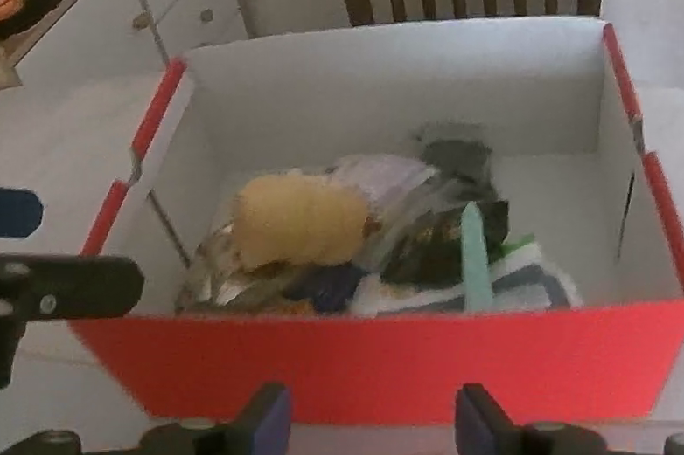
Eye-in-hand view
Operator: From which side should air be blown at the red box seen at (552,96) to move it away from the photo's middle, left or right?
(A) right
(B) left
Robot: B
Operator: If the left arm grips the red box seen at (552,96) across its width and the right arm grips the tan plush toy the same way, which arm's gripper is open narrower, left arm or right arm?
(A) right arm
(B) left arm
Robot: A
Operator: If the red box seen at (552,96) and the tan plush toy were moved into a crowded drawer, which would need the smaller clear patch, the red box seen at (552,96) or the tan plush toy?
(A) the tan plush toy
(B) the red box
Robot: A
